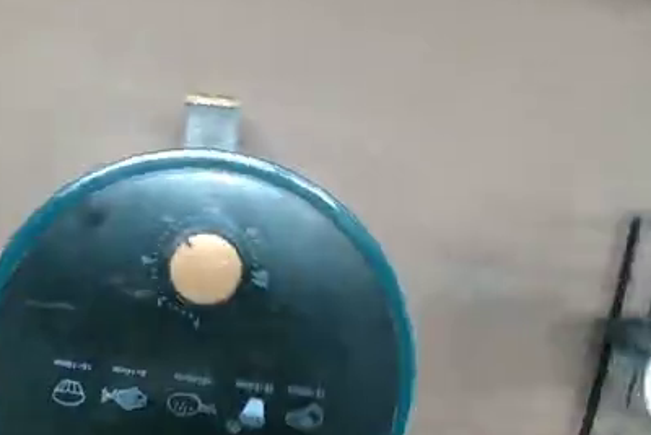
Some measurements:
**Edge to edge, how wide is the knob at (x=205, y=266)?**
That'd be about 3.0 cm.

